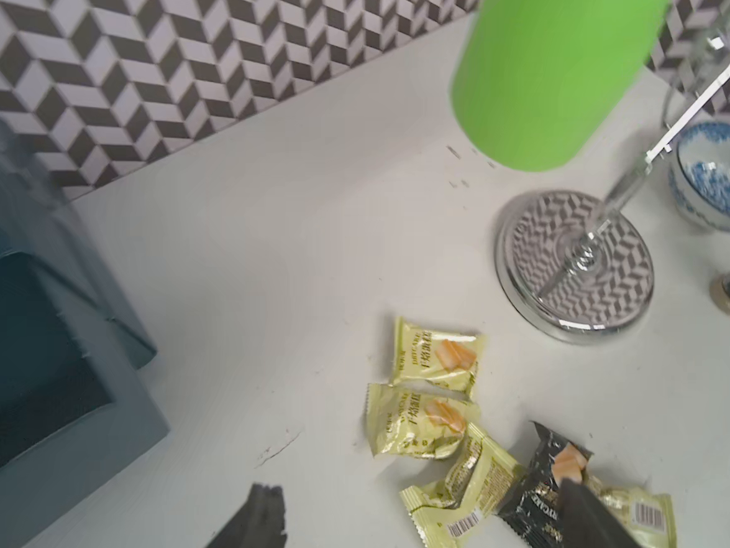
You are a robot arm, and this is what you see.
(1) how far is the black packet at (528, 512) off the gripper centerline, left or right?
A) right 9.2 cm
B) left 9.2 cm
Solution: A
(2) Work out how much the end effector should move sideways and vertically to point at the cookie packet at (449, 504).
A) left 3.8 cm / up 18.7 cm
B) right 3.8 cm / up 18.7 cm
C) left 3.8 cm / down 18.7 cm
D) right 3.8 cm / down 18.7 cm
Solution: D
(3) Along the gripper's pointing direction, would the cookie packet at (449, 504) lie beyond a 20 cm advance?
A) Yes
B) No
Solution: B
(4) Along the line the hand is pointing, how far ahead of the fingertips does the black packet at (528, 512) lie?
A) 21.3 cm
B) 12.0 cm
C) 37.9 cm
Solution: B
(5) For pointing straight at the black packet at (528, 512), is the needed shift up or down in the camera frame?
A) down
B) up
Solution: A
